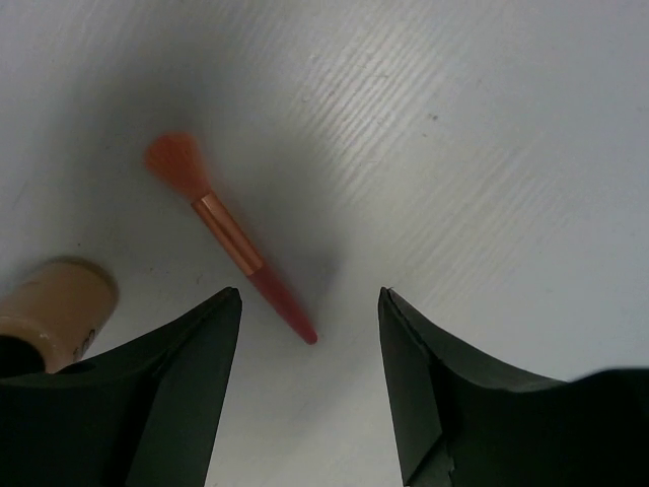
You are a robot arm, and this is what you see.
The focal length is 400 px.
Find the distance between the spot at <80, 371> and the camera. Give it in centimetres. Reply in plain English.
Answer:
The estimated depth of the spot at <80, 371> from the camera is 7 centimetres.
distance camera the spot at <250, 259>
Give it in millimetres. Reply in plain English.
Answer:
Seen from the camera, the spot at <250, 259> lies at a depth of 178 millimetres.
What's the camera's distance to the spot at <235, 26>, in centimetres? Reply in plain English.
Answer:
In camera coordinates, the spot at <235, 26> has a depth of 15 centimetres.
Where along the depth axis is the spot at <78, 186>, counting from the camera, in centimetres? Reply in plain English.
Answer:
From the viewpoint of this photo, the spot at <78, 186> is 16 centimetres away.
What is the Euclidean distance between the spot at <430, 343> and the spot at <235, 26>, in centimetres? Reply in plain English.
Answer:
Measured in 3D, the distance from the spot at <430, 343> to the spot at <235, 26> is 14 centimetres.
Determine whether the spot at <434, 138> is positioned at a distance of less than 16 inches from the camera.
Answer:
Yep.
